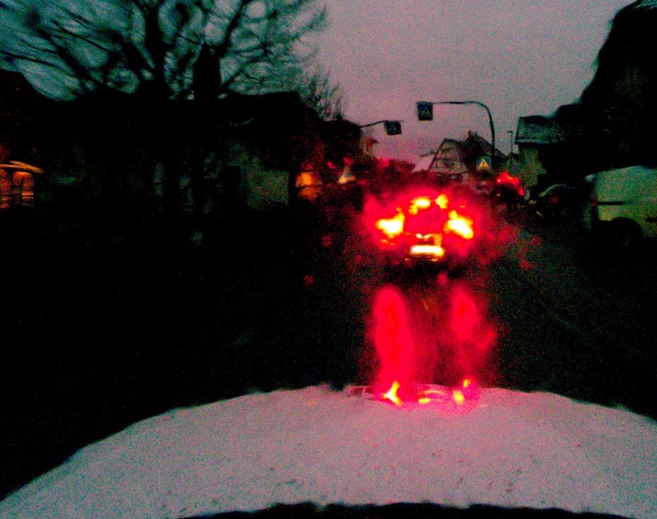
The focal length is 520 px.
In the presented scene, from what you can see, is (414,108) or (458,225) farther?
(414,108)

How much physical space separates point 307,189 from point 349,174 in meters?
7.63

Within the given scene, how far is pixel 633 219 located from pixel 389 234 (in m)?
5.54

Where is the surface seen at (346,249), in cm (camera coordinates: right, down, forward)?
(147, -75, 3705)

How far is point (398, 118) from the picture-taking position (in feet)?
109

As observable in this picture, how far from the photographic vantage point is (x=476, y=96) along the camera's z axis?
83.3 ft

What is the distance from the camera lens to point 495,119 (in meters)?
25.3

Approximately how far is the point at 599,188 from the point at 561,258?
6.28 feet

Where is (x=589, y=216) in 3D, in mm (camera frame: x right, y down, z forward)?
(5882, -908, 10953)

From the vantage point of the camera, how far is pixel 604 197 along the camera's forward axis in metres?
10.6

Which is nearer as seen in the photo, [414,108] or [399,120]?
[414,108]

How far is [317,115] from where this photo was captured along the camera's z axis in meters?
27.7

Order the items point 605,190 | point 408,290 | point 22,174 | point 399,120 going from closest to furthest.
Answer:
point 408,290
point 605,190
point 22,174
point 399,120

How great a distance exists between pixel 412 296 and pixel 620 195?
526 cm

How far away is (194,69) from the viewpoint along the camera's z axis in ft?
36.8

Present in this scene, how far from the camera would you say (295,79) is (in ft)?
49.5

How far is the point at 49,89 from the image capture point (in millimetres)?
11300

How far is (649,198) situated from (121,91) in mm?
11546

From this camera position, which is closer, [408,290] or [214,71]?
[408,290]

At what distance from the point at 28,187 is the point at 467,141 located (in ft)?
66.6

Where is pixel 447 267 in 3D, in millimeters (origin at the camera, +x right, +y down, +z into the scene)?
(2221, 143, 9329)

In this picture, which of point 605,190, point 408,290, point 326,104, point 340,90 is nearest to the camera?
point 408,290

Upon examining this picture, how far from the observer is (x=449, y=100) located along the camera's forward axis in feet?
85.3
